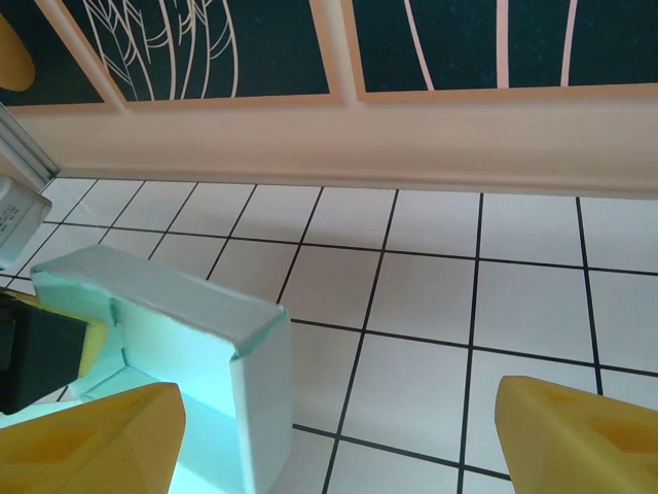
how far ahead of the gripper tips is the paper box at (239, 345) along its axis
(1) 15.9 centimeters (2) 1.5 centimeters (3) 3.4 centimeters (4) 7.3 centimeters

(4)

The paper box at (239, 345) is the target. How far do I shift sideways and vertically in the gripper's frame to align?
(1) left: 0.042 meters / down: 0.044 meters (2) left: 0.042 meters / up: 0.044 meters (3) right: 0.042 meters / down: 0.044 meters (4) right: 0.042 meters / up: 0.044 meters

(1)

